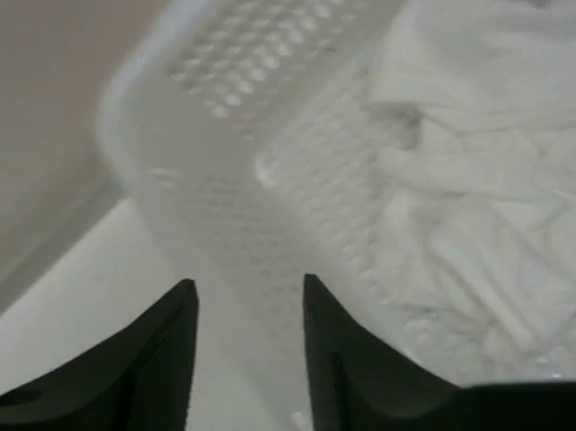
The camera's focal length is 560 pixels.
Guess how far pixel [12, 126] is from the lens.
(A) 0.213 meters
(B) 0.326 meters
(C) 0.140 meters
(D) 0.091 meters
B
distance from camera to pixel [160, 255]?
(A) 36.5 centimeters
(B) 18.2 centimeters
A
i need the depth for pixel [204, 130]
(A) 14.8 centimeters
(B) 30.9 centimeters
B
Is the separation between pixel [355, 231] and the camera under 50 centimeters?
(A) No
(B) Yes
B
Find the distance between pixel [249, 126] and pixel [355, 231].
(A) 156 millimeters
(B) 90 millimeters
B
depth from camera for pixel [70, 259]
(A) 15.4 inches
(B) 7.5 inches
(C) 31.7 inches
A
